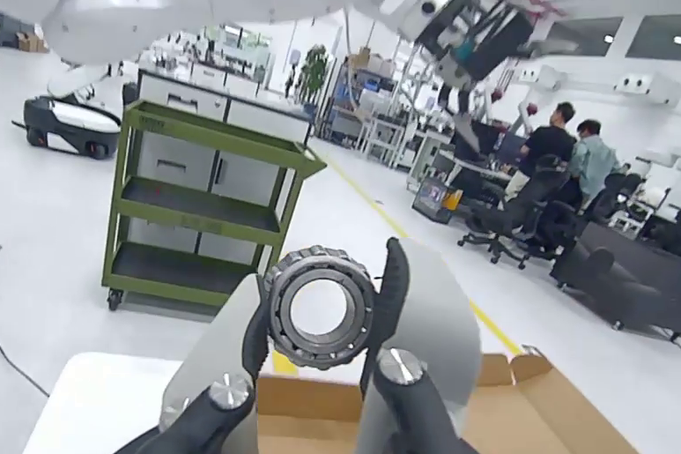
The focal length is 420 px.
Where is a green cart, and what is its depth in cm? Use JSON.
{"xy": [199, 217], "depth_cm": 150.0}
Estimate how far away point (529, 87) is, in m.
5.92
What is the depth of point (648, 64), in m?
5.06
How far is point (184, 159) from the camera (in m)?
1.69
